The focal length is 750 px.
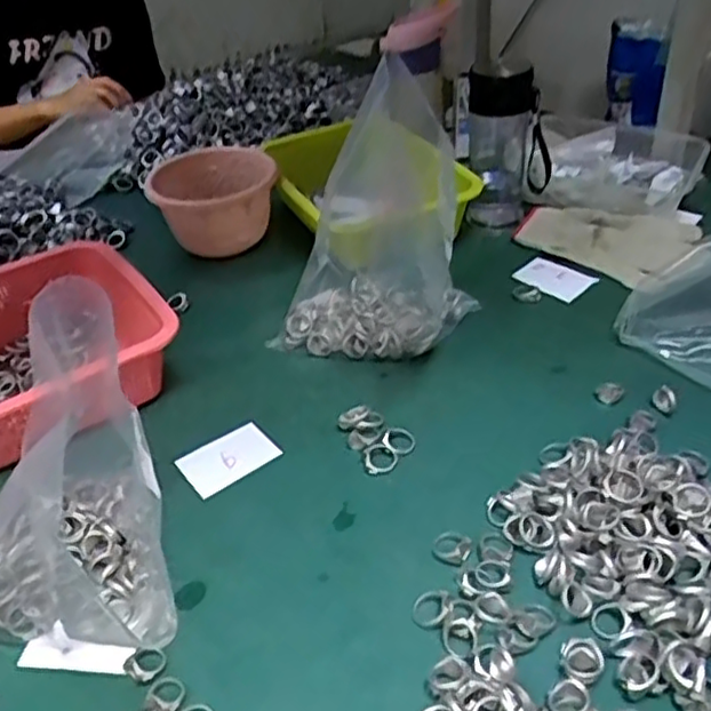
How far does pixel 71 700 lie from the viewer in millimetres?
459

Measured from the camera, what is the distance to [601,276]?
2.615 ft

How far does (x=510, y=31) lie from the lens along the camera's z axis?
2.67 meters

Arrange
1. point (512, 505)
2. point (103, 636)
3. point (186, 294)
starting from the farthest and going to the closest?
point (186, 294), point (512, 505), point (103, 636)

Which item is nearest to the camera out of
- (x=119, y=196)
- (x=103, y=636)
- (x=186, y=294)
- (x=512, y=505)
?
(x=103, y=636)

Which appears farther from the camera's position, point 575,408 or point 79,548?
point 575,408

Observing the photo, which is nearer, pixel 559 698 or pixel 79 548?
pixel 559 698

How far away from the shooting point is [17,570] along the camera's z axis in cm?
52.4

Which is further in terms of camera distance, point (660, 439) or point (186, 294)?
point (186, 294)

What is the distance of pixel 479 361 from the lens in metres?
0.72

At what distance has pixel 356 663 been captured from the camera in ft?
1.55

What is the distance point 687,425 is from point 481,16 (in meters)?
0.79

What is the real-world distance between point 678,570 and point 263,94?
996mm

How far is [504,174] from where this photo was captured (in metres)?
0.93

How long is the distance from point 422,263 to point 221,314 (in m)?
0.24

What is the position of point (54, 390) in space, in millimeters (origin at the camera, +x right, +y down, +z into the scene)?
(-183, 21, 454)

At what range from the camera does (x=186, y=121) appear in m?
1.12

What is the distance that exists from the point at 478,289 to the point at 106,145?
2.162 feet

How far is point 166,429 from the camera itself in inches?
26.28

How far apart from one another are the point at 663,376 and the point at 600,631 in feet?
0.88

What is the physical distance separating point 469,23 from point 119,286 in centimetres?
73.4

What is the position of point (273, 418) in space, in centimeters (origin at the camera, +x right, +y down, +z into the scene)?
(-7.2, 5.6, 66.0)

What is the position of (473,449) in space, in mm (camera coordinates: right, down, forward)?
(96, 77, 608)
